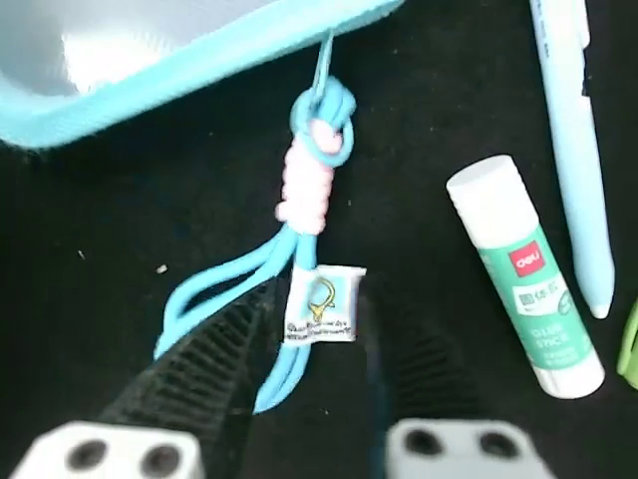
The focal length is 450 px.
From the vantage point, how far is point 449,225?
153mm

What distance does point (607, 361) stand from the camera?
0.17 metres

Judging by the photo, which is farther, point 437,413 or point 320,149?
point 320,149

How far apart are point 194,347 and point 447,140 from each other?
99mm

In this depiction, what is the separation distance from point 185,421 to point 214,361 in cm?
1.7

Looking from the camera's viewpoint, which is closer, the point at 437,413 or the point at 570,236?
the point at 437,413

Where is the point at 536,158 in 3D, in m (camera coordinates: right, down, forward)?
(0.072, -0.025, 0.146)

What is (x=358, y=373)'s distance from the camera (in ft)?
0.55

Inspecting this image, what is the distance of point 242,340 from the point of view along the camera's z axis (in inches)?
4.22

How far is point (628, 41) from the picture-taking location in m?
0.14

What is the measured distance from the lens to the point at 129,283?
0.526ft

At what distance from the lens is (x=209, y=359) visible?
0.10 metres

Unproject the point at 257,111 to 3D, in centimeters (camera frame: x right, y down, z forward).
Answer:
(-1.8, -3.9, 14.3)

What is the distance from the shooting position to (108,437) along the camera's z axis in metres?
0.07

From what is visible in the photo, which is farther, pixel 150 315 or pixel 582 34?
pixel 150 315

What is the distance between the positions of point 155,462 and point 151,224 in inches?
3.72

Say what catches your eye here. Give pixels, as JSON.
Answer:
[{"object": "zipper cord", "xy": [230, 280]}]

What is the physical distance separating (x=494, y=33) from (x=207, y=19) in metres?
0.09
